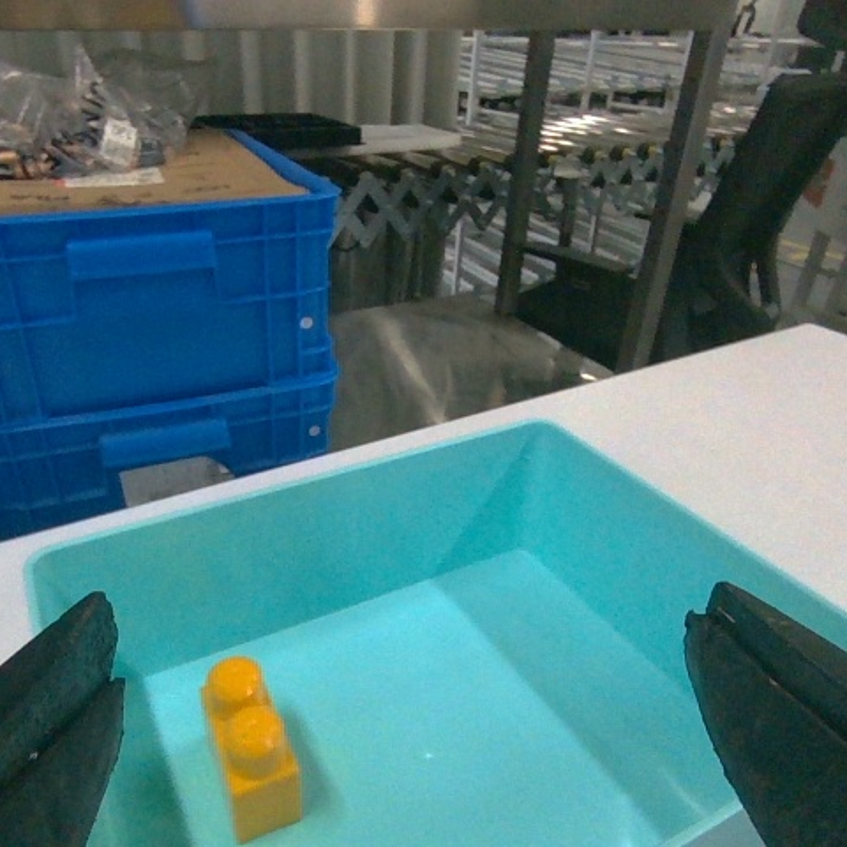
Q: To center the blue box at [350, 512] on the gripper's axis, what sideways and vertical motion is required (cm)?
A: left 0.6 cm, down 18.0 cm
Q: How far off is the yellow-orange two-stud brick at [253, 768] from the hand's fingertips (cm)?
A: 23.7 cm
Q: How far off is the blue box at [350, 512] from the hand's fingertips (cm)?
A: 31.9 cm
